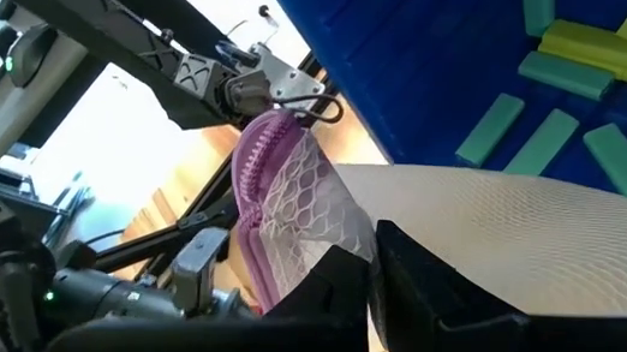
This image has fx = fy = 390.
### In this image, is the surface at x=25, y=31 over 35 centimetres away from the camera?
Yes

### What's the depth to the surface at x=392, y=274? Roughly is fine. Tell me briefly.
I'd say 8 centimetres.

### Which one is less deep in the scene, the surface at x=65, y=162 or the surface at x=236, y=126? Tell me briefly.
The surface at x=236, y=126, it seems.

